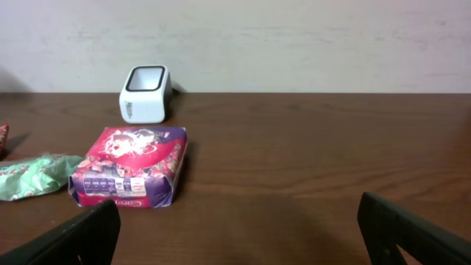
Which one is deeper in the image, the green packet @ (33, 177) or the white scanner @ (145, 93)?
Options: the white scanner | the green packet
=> the white scanner
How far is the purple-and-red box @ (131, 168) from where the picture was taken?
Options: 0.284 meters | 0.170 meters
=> 0.284 meters
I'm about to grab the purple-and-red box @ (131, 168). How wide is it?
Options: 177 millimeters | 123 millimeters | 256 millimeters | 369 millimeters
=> 123 millimeters
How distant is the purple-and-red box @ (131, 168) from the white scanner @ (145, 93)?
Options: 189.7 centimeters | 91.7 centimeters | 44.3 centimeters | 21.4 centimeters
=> 21.4 centimeters
